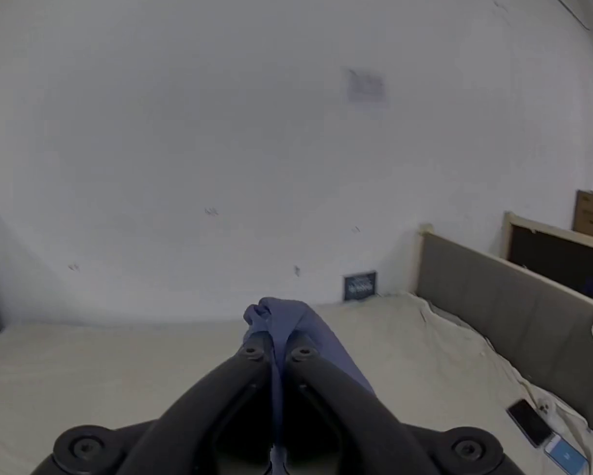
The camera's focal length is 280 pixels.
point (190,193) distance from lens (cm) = 98.5
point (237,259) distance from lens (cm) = 109.9
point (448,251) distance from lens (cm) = 103.0
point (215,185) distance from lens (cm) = 100.3
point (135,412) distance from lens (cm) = 57.8
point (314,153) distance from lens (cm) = 106.6
